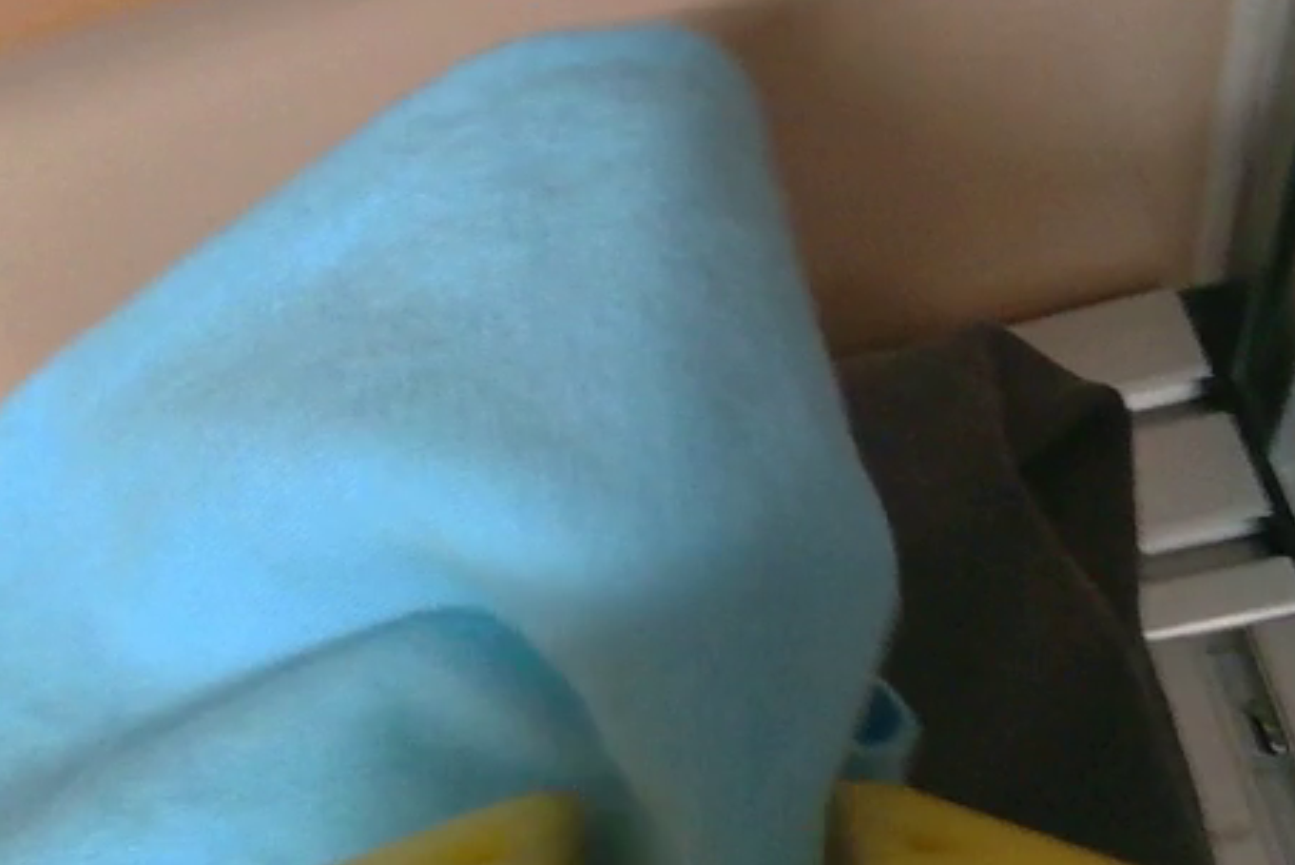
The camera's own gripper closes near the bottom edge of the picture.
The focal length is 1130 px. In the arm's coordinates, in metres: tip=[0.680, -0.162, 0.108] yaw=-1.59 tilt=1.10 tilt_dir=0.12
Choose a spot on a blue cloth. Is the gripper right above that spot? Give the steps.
Blue cloth: pixel (457, 498)
Going straight down, the gripper lands at: (700, 847)
Gap right in the picture ≈ -0.023 m
Gap up in the picture ≈ 0.034 m
Picture right, in the arm's axes = (cos(yaw), sin(yaw)) = (cos(-1.59), sin(-1.59)) = (-0.019, -1.000)
Picture up, in the arm's axes = (-sin(yaw), cos(yaw)) = (1.000, -0.019)
Move = gap right · picture right + gap up · picture up = -0.023 · (-0.019, -1.000) + 0.034 · (1.000, -0.019) = (0.034, 0.022) m
Goal = tip + move = (0.680, -0.162) + (0.034, 0.022) = (0.714, -0.140) m
Distance to move = √(0.034² + 0.022²) = 0.040 m
Lined up (within 0.02 m)? 0.040 ≥ 0.02, so no
